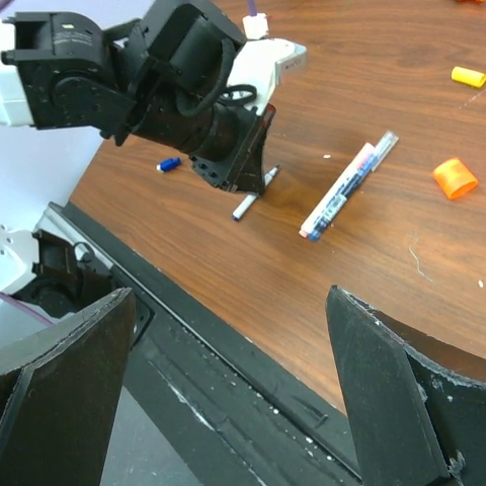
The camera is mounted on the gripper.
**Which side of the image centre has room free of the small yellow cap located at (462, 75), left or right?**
Left.

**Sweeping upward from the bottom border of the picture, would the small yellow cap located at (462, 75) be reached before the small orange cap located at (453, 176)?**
No.

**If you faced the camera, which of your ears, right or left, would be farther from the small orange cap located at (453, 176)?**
Right.

